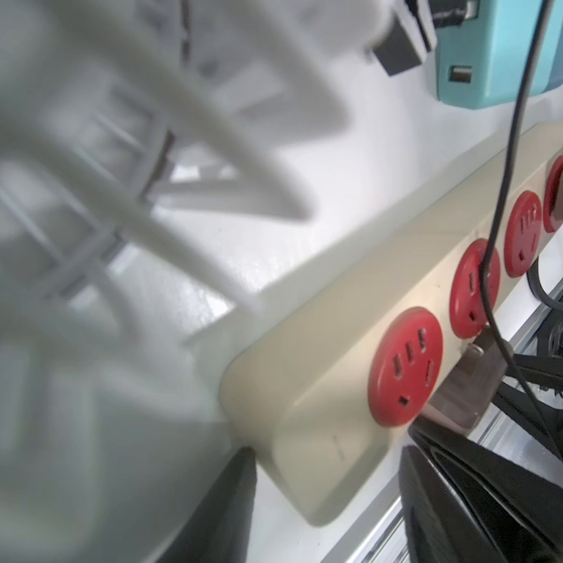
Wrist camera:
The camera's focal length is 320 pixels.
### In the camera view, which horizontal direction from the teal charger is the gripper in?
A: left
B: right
A

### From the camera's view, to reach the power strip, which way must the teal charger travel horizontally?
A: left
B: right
A

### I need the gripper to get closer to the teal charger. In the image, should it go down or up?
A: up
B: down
A

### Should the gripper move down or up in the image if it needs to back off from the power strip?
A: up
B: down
B

